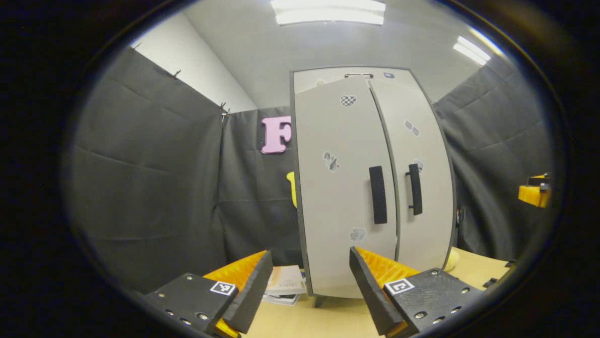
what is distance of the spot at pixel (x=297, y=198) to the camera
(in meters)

0.463 metres

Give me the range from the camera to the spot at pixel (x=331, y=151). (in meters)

0.456 metres

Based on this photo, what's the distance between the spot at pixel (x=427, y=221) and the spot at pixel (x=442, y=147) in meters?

0.280 metres

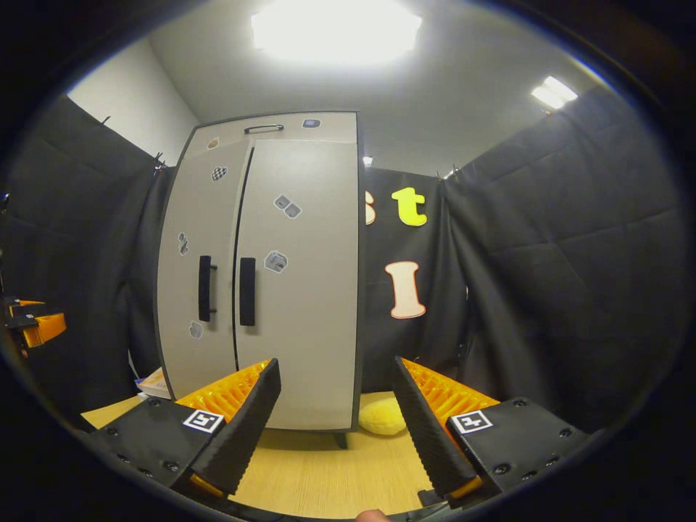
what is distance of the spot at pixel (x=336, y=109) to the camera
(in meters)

0.562 metres

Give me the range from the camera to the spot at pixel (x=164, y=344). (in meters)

0.419 metres

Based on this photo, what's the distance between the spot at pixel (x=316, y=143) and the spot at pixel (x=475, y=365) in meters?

1.144 metres

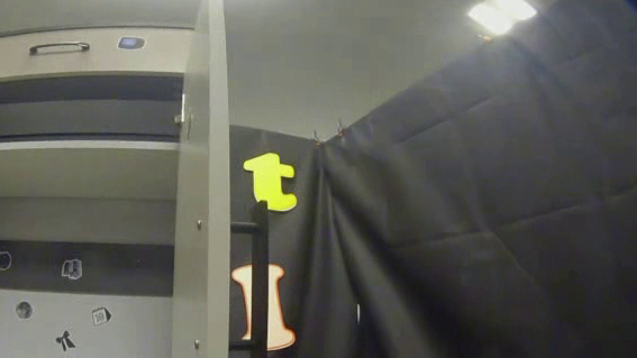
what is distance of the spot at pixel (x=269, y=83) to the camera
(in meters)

1.418 metres

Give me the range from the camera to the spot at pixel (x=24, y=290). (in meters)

0.528 metres

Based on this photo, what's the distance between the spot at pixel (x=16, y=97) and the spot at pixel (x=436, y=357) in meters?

1.169 metres

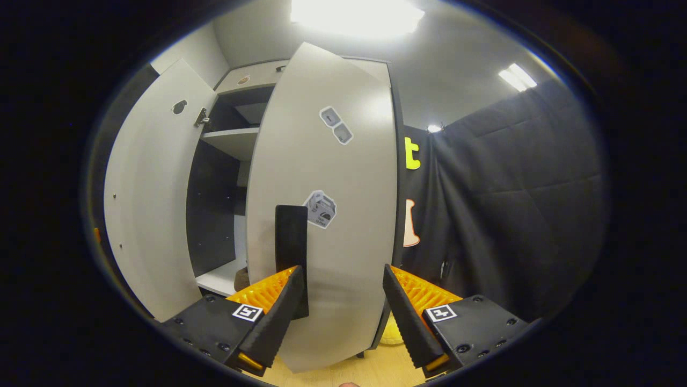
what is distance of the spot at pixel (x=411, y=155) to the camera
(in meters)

1.035 metres

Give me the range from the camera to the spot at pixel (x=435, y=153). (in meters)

1.061 metres

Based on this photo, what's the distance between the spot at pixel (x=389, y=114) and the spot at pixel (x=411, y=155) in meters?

0.805 metres

